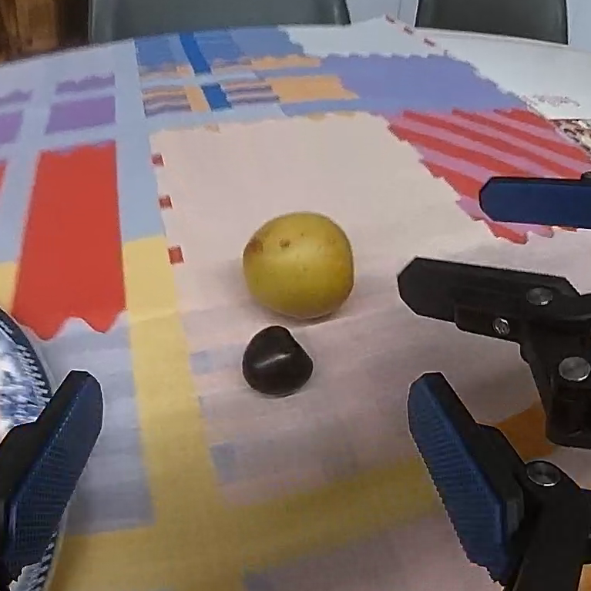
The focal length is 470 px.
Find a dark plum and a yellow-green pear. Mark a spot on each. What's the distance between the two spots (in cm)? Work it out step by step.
Dark plum: pixel (276, 361), depth ~ 17.8 cm
Yellow-green pear: pixel (297, 262), depth ~ 19.1 cm
Gap in the image plane ~ 3.9 cm
Depth gap = 19.1 - 17.8 = 1.3 cm
Straight-line distance = sqrt(gap in the image plane**2 + depth gap**2) = sqrt(3.9**2 + 1.3**2) = 4.1 cm
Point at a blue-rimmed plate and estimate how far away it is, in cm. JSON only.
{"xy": [7, 346], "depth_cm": 18.6}
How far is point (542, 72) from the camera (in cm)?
53.8
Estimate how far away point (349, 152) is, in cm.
33.3
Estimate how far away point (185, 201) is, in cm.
28.5
